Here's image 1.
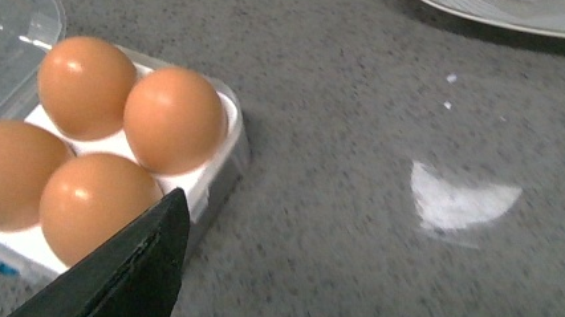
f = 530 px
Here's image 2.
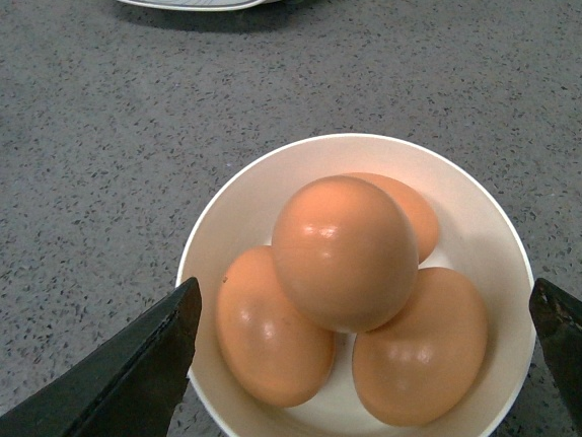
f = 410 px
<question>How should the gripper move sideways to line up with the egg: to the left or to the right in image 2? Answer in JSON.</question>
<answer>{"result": "right"}</answer>
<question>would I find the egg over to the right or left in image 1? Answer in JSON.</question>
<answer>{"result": "left"}</answer>
